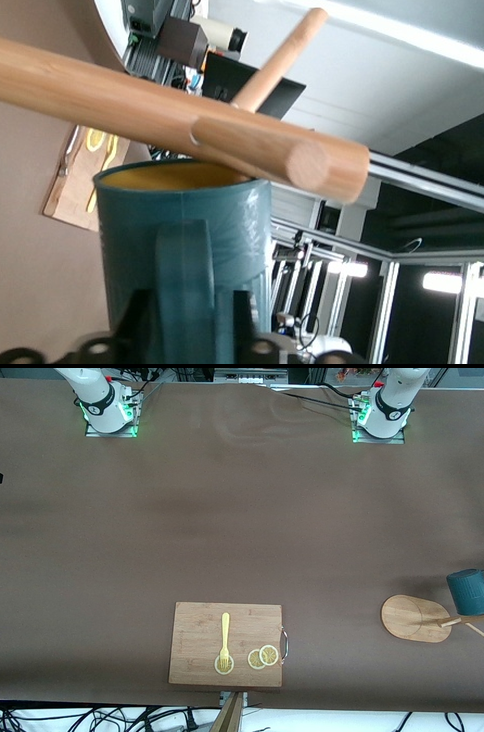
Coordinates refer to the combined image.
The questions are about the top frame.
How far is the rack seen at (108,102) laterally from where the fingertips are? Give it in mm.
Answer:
left: 30
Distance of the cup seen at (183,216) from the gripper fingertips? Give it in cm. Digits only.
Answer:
4.5
